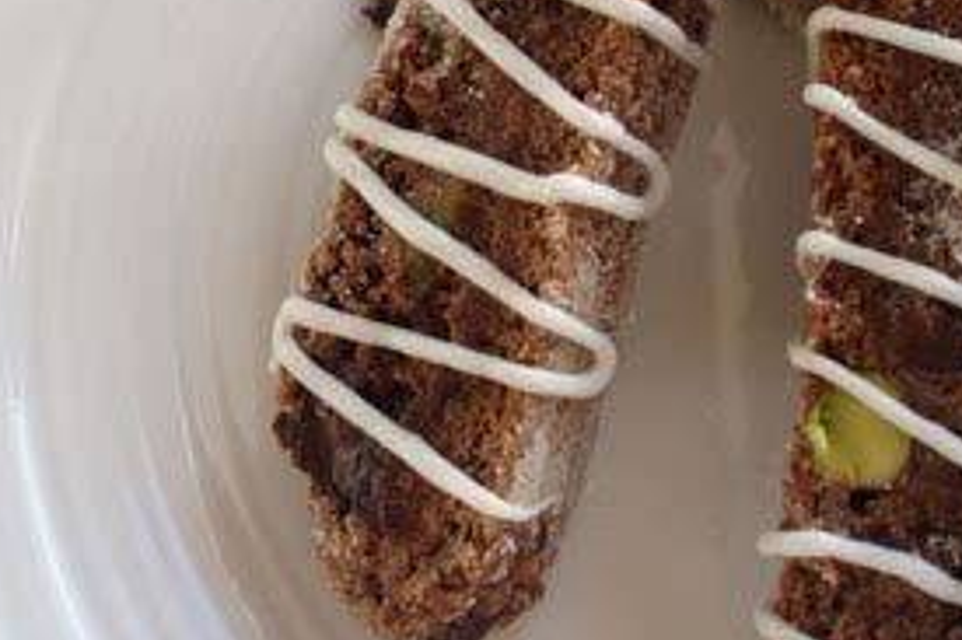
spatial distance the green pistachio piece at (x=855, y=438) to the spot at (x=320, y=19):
8.2 cm.
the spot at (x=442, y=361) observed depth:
27.8 cm.
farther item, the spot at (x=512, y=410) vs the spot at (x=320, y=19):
The spot at (x=320, y=19).
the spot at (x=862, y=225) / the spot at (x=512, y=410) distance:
3.8 cm.
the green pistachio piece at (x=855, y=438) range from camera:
27.5 cm.
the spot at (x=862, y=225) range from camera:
28.0 cm.
